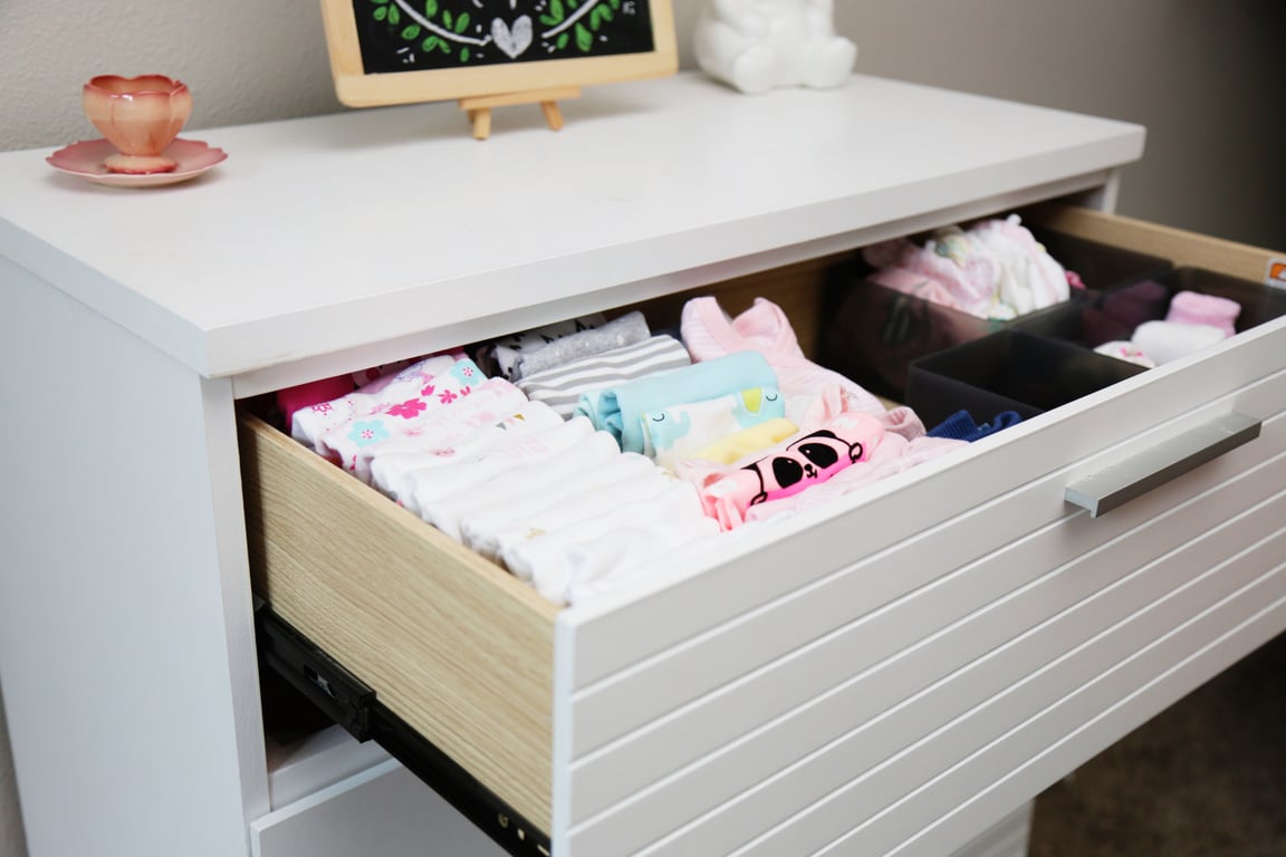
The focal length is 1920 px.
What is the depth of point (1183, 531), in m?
1.36
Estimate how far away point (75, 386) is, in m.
1.28
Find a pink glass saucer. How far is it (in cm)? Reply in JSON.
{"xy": [101, 150], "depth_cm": 140.9}
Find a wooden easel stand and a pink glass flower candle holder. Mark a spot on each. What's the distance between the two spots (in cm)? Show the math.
Wooden easel stand: at (510, 99), depth ≈ 156.2 cm
Pink glass flower candle holder: at (137, 118), depth ≈ 134.0 cm
Gap across the image ≈ 25.0 cm
Depth gap = 156.2 - 134.0 = 22.2 cm
Distance = √(gap across the image² + depth gap²) = √(25.0² + 22.2²) = 33.4 cm
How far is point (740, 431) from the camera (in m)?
1.30
